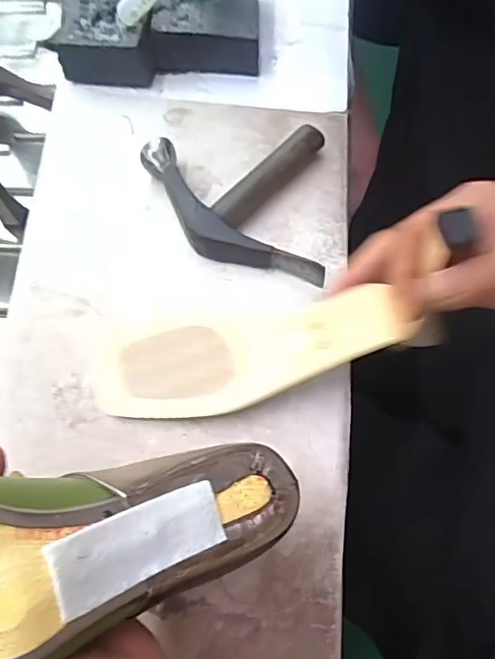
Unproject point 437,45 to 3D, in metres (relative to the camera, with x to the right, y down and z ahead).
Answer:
(0.230, -0.322, 0.695)

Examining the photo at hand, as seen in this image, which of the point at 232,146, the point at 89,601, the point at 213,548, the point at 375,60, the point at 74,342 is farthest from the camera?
the point at 375,60

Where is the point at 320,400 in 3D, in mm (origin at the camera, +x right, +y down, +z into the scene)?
(52, 54, 352)

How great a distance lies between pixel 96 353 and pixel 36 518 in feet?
0.657

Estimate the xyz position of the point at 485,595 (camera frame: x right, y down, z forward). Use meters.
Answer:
(0.196, 0.219, 0.370)

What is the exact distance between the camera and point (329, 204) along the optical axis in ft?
1.406

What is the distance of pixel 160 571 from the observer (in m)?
0.202

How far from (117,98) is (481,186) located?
0.329 meters

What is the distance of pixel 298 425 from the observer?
342 millimetres

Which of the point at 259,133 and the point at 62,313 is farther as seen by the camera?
the point at 259,133

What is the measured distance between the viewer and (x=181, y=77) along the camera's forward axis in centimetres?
50.3

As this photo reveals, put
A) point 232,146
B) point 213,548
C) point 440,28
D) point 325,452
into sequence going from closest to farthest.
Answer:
point 213,548
point 325,452
point 232,146
point 440,28

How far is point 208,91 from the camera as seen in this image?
1.631 feet

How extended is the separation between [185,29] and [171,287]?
21.8 centimetres

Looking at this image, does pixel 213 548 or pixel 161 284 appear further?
pixel 161 284

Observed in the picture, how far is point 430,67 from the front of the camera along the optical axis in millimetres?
706

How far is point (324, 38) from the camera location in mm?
519

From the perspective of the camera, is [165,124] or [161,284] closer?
[161,284]

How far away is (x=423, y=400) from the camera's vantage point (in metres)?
0.509

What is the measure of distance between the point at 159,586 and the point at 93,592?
3.1 centimetres

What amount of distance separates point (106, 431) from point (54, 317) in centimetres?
9.9

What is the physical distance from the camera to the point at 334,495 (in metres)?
0.314

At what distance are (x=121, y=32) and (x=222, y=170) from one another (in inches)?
5.77
